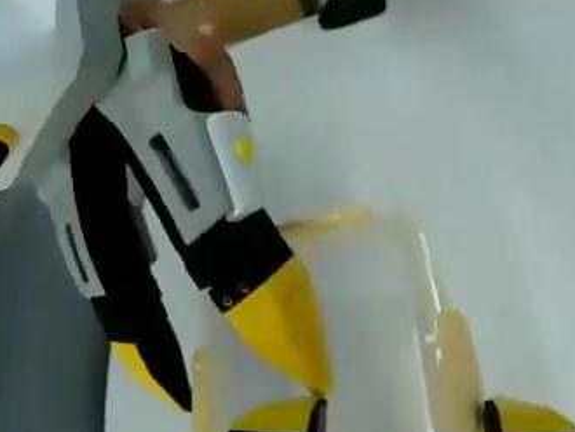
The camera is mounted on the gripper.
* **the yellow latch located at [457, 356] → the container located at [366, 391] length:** 5.5 cm
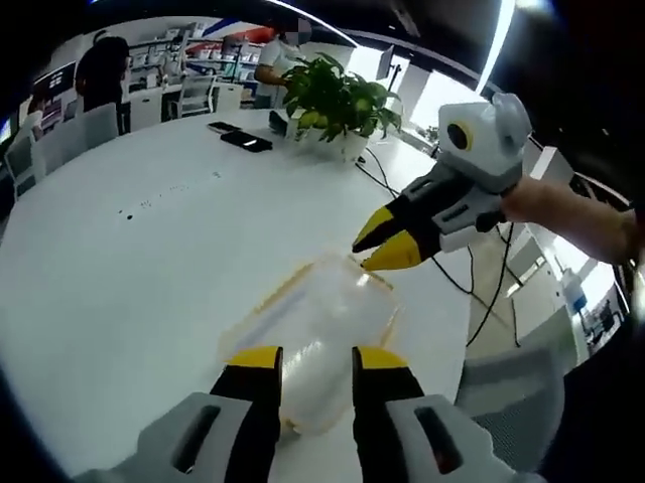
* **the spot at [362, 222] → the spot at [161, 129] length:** 78.6 cm
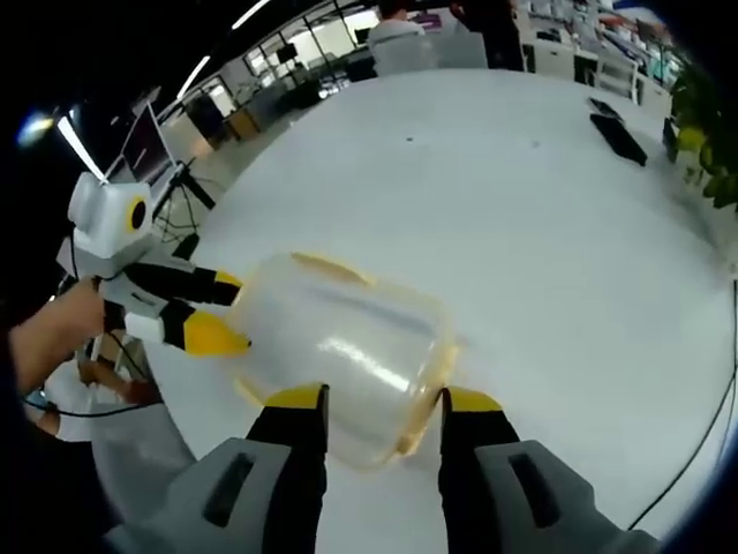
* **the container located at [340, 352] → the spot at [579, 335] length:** 21.1 cm
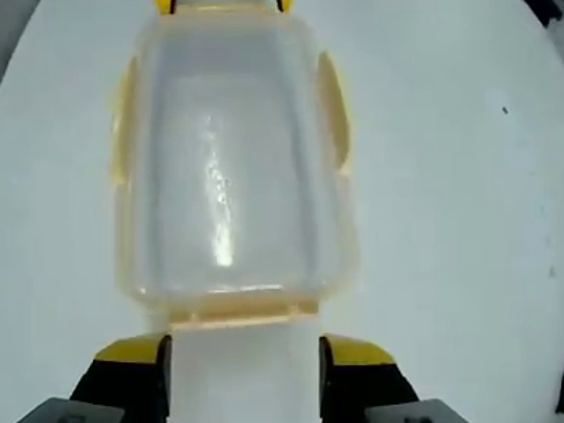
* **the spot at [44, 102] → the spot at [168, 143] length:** 13.5 cm
